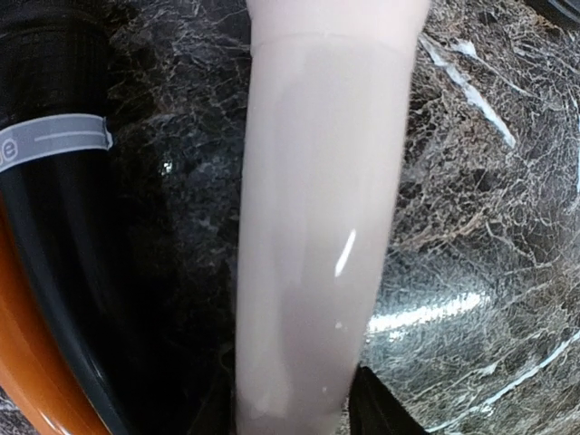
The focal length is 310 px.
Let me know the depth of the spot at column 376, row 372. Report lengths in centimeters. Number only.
10.7
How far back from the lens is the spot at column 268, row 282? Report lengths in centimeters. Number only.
6.5
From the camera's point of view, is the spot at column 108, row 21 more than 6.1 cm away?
yes
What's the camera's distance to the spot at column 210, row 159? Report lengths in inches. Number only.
3.6
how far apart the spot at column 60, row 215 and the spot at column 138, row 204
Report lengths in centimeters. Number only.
3.2
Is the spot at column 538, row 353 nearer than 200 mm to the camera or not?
yes
